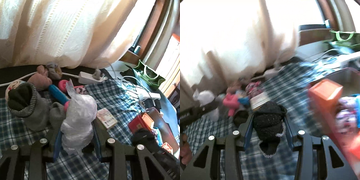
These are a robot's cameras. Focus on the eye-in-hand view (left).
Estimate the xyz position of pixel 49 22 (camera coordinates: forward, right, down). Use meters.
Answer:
(0.204, -0.100, -0.185)

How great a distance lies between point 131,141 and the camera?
249mm

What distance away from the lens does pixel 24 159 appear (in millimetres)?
52

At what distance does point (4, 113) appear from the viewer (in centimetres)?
15.6

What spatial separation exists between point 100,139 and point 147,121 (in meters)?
0.266

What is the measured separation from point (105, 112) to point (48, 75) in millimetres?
208

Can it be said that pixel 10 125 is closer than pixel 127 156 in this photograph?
No

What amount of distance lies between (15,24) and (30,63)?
0.553ft

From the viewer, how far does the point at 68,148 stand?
0.098m

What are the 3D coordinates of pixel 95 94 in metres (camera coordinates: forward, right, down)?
(0.353, 0.019, 0.016)

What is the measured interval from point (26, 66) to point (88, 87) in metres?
0.249

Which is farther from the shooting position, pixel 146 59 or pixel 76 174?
pixel 146 59

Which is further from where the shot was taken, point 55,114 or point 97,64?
point 97,64

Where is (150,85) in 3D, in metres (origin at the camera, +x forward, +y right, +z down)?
(0.721, 0.519, -0.042)

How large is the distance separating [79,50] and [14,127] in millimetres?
298

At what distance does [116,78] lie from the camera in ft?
2.297

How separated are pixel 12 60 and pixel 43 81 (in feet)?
0.599

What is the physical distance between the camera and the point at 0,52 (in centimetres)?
20.1

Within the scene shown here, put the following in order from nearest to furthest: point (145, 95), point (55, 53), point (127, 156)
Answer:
point (127, 156), point (55, 53), point (145, 95)

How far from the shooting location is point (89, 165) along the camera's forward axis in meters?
0.157

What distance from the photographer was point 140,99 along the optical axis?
51.3cm

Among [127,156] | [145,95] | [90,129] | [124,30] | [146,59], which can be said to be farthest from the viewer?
[146,59]

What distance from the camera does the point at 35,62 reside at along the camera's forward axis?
29.8 cm
